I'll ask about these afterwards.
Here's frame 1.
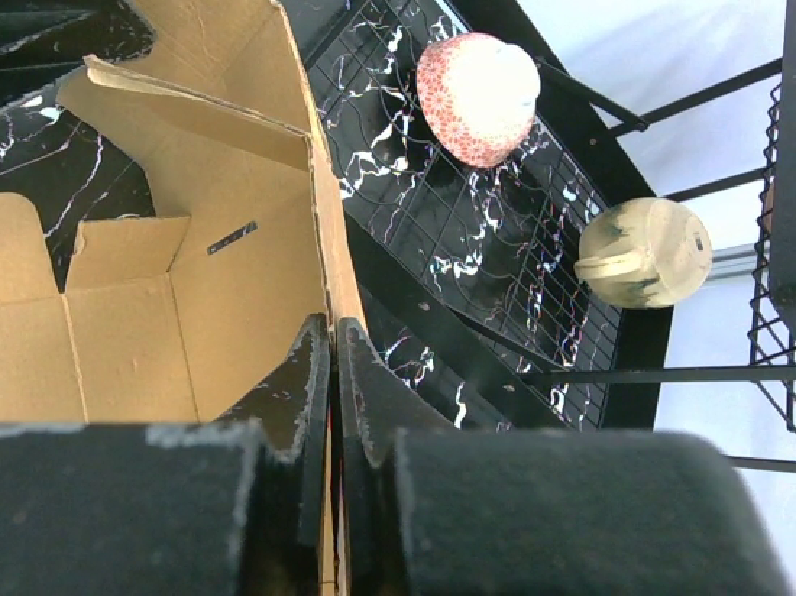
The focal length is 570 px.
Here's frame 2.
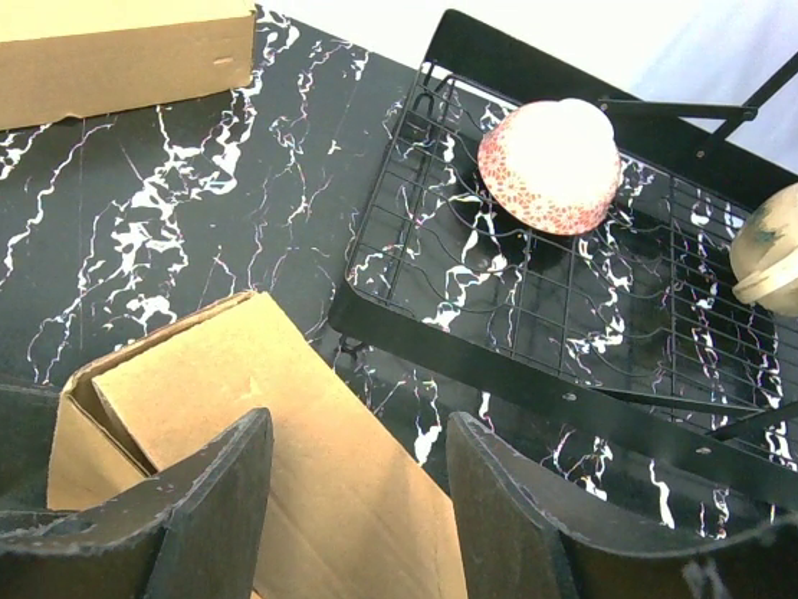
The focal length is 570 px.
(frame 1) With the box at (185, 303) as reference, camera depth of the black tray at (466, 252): farther.
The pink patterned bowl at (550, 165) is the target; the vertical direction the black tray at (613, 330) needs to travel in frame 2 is up.
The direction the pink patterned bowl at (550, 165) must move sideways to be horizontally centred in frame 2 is left.
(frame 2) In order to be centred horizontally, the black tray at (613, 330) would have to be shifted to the left.
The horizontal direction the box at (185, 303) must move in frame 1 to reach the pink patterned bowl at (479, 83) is right.
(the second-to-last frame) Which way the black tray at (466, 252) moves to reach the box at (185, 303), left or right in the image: left.
